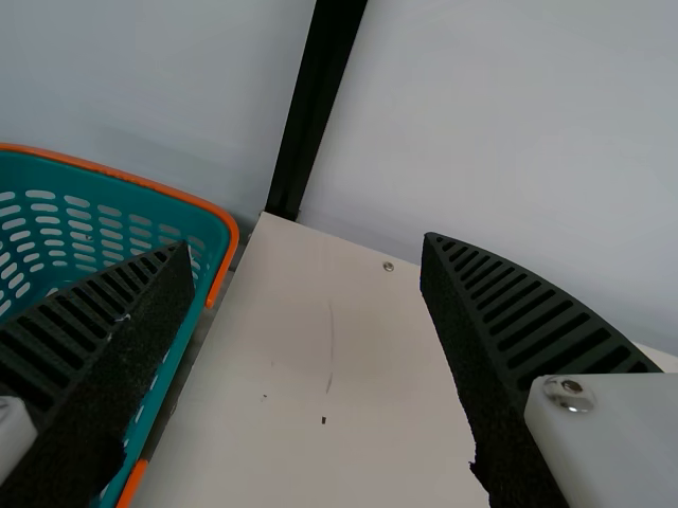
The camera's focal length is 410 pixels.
Depth difference? the spot at 563,74 vs. the spot at 170,313. Give it in cm. Reply in plain English.
Looks like 29.6 centimeters.

Check: the spot at 638,70 nearer than 17 centimeters to camera?
No.

Quick one: depth of the spot at 636,453 (cm)? Reply in plain English.
I'd estimate 5.9 centimeters.

In three-dimensional space, how far apart are the spot at 563,74 and the spot at 636,453 (cm)? Reply in plain English.
45.0 centimeters

